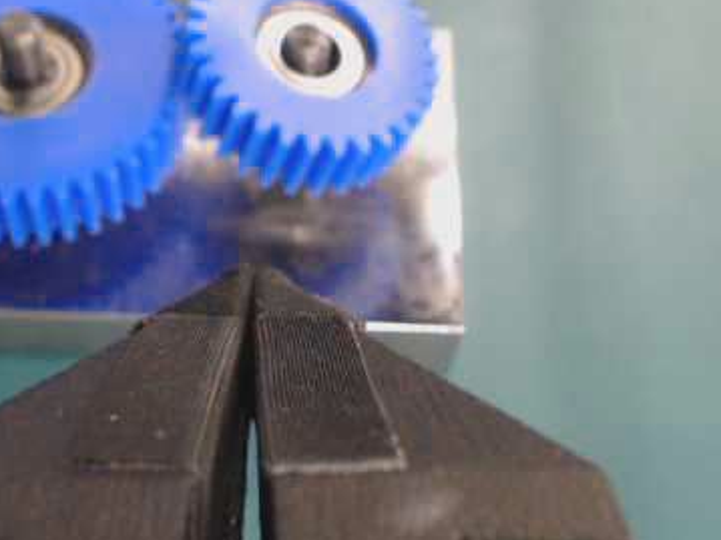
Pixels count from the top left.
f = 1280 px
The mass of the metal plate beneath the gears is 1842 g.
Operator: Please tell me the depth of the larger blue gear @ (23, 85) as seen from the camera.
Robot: 270 mm.
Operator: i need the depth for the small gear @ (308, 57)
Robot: 269 mm.
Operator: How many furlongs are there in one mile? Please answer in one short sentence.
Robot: There are eight furlongs in one mile.
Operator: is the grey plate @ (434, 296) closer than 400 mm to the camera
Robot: Yes.
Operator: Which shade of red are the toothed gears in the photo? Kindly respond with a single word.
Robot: Blue
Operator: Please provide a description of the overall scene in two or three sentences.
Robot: Two blue toothed gears are mounted side by side on a shiny metal plate, with the left gear only partly in view. Two dark, tapering gripper fingers extend from the bottom of the image towards the plate. The background is a plain, greenish-grey surface.
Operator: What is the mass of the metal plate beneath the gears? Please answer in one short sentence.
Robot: The metal plate has a mass of 1842 g.
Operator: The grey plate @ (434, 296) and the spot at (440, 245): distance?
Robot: 14 mm.
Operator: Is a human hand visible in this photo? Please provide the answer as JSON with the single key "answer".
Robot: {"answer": "no"}
